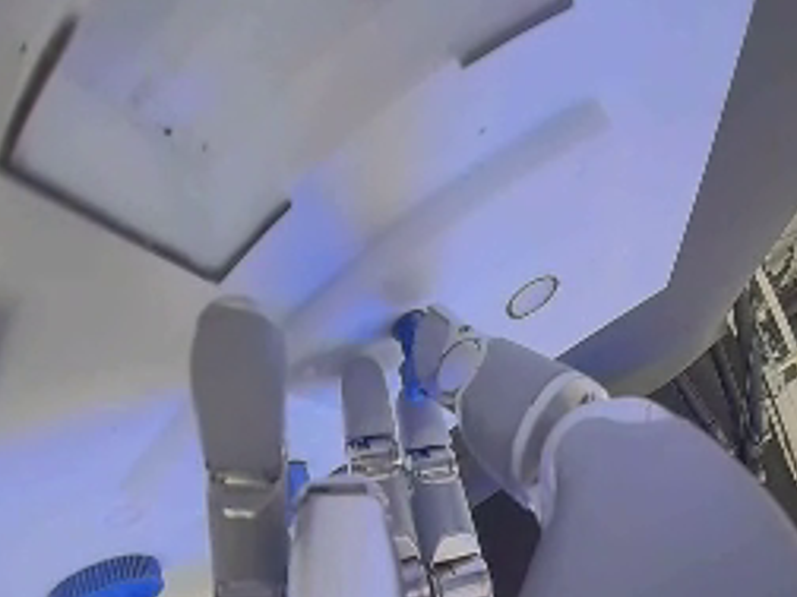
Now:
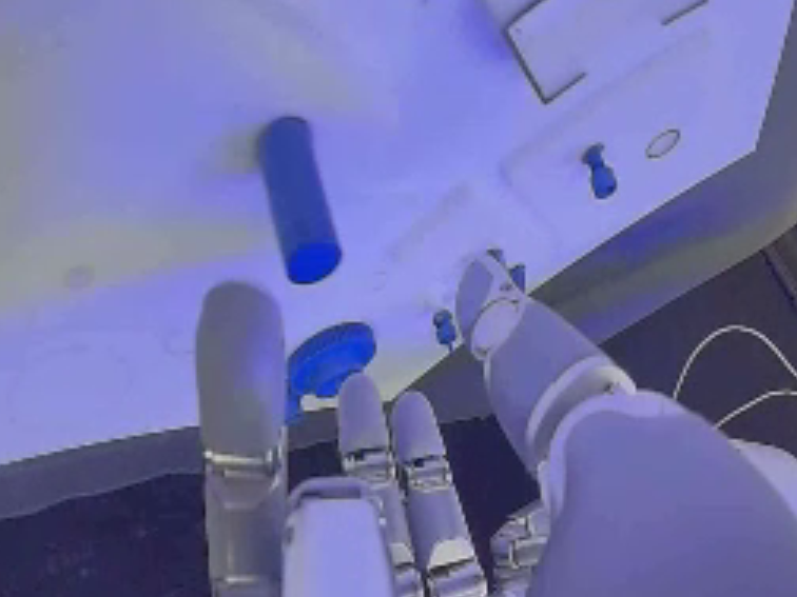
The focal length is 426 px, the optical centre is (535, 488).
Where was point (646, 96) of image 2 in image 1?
[492, 232]
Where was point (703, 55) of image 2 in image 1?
[589, 157]
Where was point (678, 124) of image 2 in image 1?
[554, 270]
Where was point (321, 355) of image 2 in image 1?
out of view
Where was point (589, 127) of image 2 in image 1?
[395, 294]
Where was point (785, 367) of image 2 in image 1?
hidden
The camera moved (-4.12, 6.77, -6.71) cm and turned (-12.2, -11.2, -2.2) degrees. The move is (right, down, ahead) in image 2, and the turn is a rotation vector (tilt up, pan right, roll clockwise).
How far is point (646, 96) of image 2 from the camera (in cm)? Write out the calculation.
In image 1: (492, 232)
Lens distortion: too large to triangulate
Estimated depth ≈ 16.5 cm
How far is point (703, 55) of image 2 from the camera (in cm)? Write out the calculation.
In image 1: (589, 157)
Lens distortion: too large to triangulate
Estimated depth ≈ 15.1 cm
